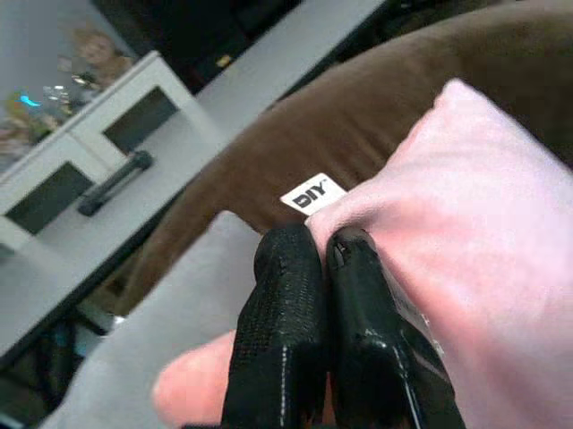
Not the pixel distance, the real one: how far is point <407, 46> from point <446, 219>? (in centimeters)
approx. 49.2 cm
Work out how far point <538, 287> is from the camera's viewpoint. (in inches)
approx. 3.5 in
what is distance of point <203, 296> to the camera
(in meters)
approx. 0.355 m
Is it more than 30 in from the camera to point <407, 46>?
nope
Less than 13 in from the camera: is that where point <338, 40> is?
nope
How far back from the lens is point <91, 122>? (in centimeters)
approx. 111.8 cm
